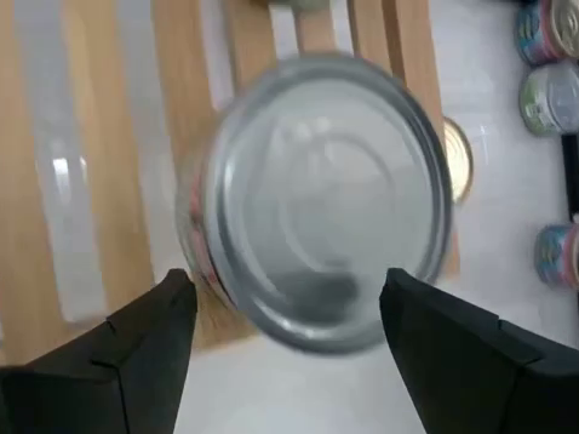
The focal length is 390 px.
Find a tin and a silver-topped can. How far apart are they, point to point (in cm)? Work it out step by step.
Tin: pixel (574, 246), depth: about 45.3 cm
Silver-topped can: pixel (555, 22), depth: about 45.0 cm
Difference across the image: about 26.1 cm
Depth difference = 45.3 - 45.0 = 0.3 cm
Straight-line distance = sqrt(difference across the image^2 + depth difference^2) = sqrt(26.1^2 + 0.3^2) = 26.1 cm
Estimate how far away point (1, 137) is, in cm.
10.5
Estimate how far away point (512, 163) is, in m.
0.470
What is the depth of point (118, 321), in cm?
7.3
